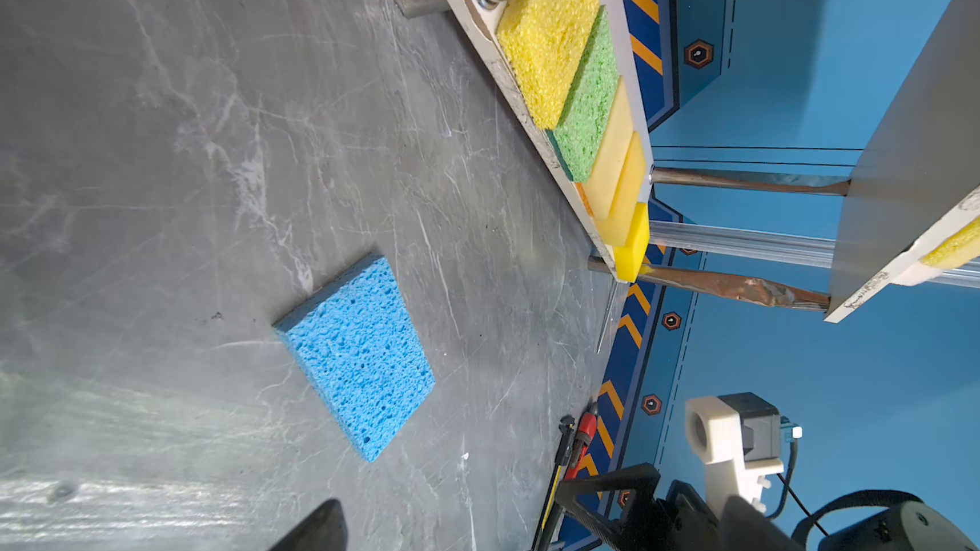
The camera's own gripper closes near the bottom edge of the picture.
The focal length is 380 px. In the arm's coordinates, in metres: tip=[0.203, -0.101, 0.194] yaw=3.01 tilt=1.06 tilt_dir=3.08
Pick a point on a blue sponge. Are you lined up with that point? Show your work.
Blue sponge: at (348, 334)
Spot straight below the gripper: (174, 336)
Offset right in the image ≈ 0.075 m
Offset up in the image ≈ -0.029 m
Image right, in the arm's axes = (cos(yaw), sin(yaw)) = (cos(3.01), sin(3.01)) = (-0.991, 0.131)
Image up, in the arm's axes = (-sin(yaw), cos(yaw)) = (-0.131, -0.991)
Move = offset right × image right + offset up × image up = 0.075 × (-0.991, 0.131) + (-0.029) × (-0.131, -0.991) = (-0.071, 0.039) m
New position = tip + move = (0.203, -0.101) + (-0.071, 0.039) = (0.132, -0.062) m
Distance to move = √((-0.071)² + 0.039²) = 0.081 m
Lined up (within 0.02 m)? 0.081 ≥ 0.02, so no
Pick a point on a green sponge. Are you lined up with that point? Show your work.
Green sponge: at (576, 135)
Spot straight below the gripper: (174, 336)
Offset right in the image ≈ 0.254 m
Offset up in the image ≈ 0.078 m
Image right, in the arm's axes = (cos(yaw), sin(yaw)) = (cos(3.01), sin(3.01)) = (-0.991, 0.131)
Image up, in the arm's axes = (-sin(yaw), cos(yaw)) = (-0.131, -0.991)
Move = offset right × image right + offset up × image up = 0.254 × (-0.991, 0.131) + 0.078 × (-0.131, -0.991) = (-0.262, -0.044) m
New position = tip + move = (0.203, -0.101) + (-0.262, -0.044) = (-0.059, -0.145) m
Distance to move = √((-0.262)² + (-0.044)²) = 0.266 m
Lined up (within 0.02 m)? 0.266 ≥ 0.02, so no
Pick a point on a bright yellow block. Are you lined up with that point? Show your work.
Bright yellow block: at (614, 228)
Spot straight below the gripper: (174, 336)
Offset right in the image ≈ 0.371 m
Offset up in the image ≈ -0.016 m (measured parallel to the ground, though from here the point appears above the landing spot)
Image right, in the arm's axes = (cos(yaw), sin(yaw)) = (cos(3.01), sin(3.01)) = (-0.991, 0.131)
Image up, in the arm's axes = (-sin(yaw), cos(yaw)) = (-0.131, -0.991)
Move = offset right × image right + offset up × image up = 0.371 × (-0.991, 0.131) + (-0.016) × (-0.131, -0.991) = (-0.366, 0.064) m
New position = tip + move = (0.203, -0.101) + (-0.366, 0.064) = (-0.163, -0.037) m
Distance to move = √((-0.366)² + 0.064²) = 0.372 m
Lined up (within 0.02 m)? 0.372 ≥ 0.02, so no
